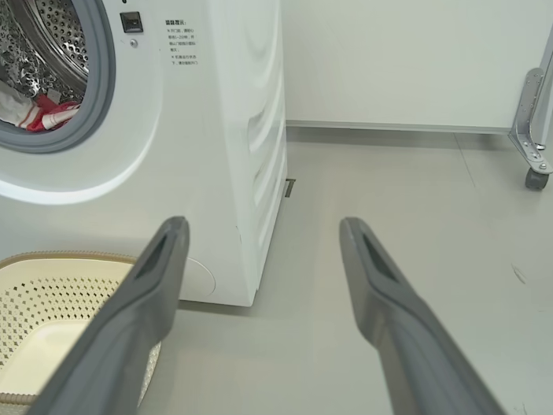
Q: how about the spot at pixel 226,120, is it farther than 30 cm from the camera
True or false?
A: True.
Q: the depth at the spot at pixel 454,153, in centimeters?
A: Around 102.8 cm.
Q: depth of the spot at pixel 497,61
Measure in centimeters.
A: Around 88.6 cm.
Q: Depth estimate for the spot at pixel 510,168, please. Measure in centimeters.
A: Around 96.6 cm.
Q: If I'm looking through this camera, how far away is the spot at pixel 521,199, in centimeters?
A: Around 86.9 cm.
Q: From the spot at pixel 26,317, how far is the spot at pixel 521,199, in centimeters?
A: Around 99.0 cm.
